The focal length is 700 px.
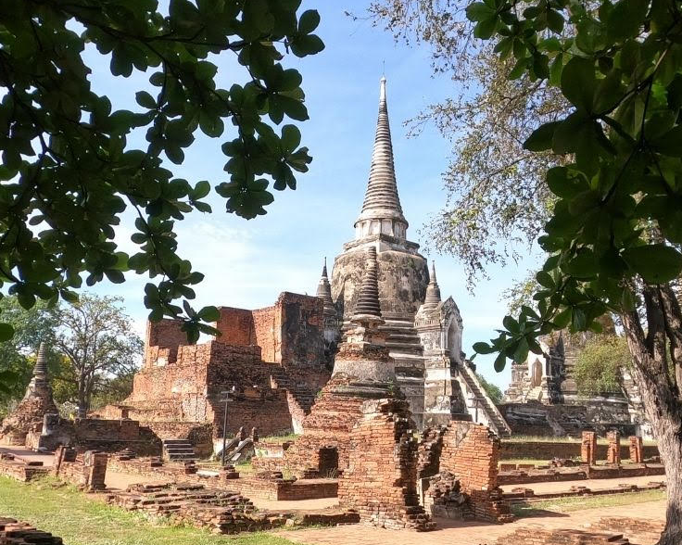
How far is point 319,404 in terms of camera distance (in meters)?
17.6

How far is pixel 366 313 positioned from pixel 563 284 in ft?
54.2

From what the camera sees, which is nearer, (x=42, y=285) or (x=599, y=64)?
(x=599, y=64)

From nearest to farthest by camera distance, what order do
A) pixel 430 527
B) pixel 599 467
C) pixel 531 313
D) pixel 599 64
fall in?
pixel 599 64, pixel 531 313, pixel 430 527, pixel 599 467

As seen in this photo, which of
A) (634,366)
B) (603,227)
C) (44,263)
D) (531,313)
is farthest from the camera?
(634,366)

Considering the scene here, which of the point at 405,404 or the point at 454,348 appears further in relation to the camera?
the point at 454,348

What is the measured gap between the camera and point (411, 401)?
89.6 feet

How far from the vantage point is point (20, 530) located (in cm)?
633

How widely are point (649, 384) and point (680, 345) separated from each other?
649 millimetres

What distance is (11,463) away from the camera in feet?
51.5

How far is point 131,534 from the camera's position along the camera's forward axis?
8.97m

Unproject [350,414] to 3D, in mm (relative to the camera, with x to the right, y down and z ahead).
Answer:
(247, 3517, 17067)

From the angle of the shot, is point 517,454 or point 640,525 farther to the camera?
point 517,454

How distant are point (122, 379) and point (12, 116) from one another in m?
39.7

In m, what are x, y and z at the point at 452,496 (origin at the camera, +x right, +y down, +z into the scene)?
(1.93, 3.86, 11.76)

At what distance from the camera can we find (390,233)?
34310 mm

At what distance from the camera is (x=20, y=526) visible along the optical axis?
652 centimetres

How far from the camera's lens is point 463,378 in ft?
94.4

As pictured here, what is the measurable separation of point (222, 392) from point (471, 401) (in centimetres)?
998

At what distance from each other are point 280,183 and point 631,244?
1567 mm

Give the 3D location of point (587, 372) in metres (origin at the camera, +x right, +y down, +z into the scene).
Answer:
(10.83, 4.37, 29.78)

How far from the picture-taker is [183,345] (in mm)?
31153

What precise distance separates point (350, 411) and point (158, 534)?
27.7 ft
